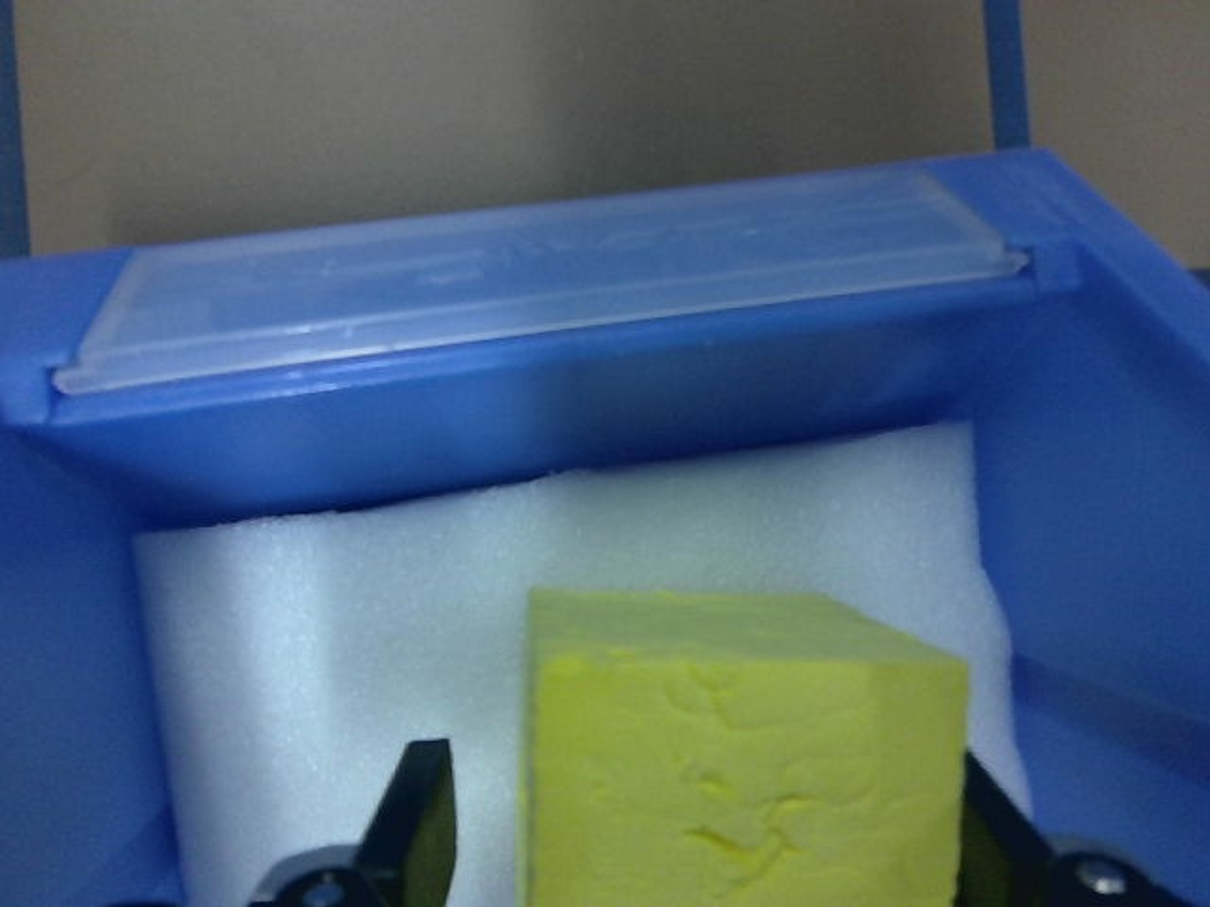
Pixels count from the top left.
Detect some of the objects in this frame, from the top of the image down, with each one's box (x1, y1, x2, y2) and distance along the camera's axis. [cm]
blue plastic bin: [0, 151, 1210, 905]; 14.0 cm
white foam sheet: [136, 425, 1028, 907]; 16.9 cm

